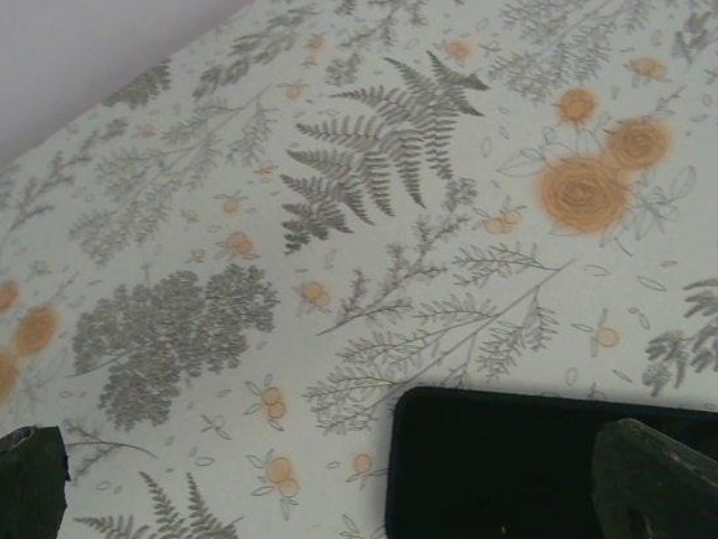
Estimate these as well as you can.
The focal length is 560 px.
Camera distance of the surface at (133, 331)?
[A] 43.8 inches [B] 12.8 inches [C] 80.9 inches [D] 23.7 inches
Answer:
B
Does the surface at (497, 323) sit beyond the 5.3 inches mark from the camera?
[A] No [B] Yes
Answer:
B
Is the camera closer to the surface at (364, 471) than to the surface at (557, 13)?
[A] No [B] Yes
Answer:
B
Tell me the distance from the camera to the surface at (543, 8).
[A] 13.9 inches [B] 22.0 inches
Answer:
A
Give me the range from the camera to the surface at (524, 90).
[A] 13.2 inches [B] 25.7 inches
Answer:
A
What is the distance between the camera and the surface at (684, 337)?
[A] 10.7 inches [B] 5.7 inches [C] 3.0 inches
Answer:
A
